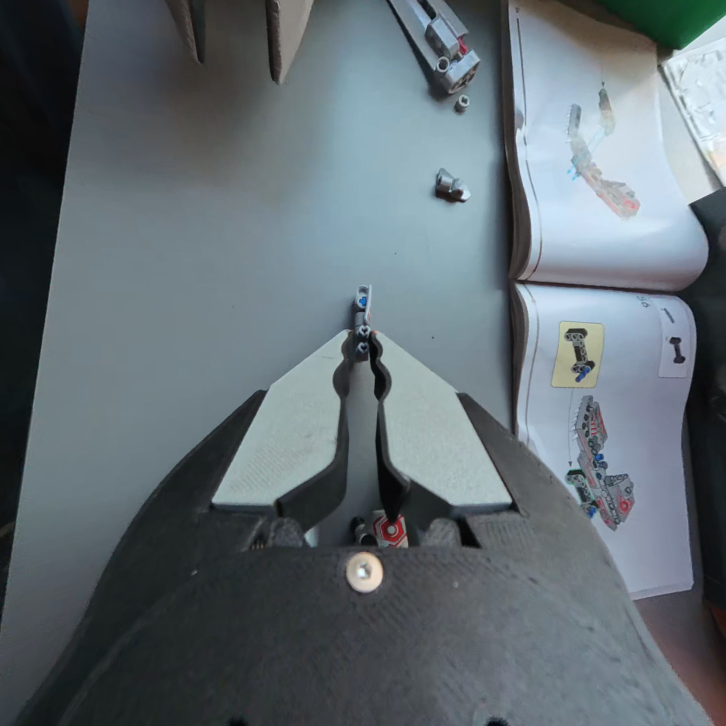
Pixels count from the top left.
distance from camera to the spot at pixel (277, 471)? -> The depth is 2.8 in.
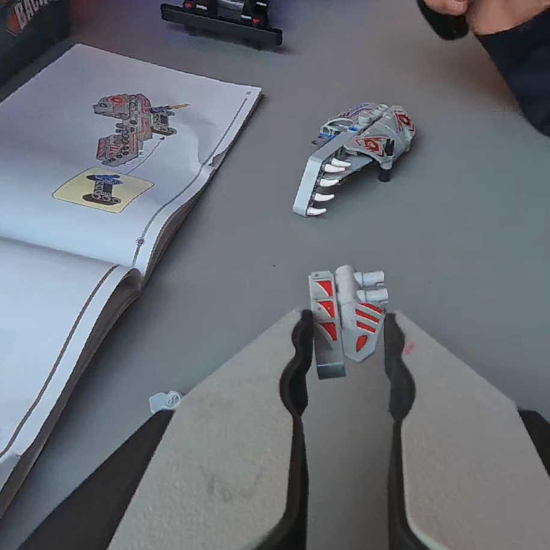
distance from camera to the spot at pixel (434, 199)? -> The depth is 11.8 in.
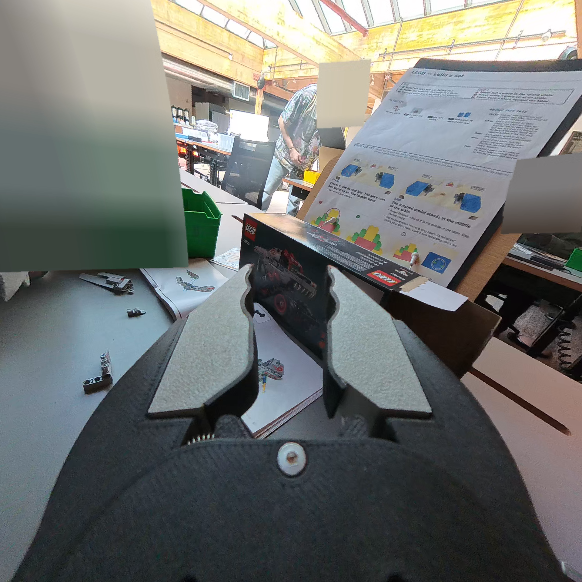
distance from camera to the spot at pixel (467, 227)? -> The depth is 13.6 in.
